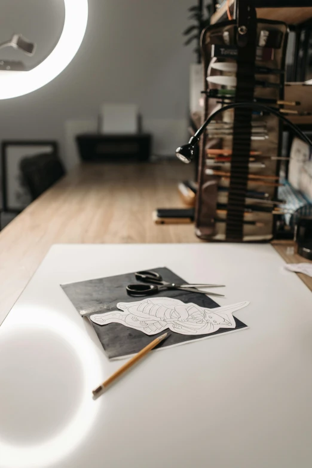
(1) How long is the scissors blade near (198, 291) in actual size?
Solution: 0.09 m
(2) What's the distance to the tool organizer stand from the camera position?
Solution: 1.46 m
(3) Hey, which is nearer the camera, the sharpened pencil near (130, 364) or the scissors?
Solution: the sharpened pencil
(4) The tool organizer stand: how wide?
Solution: 0.16 m
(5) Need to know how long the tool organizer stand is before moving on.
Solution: 0.48 m
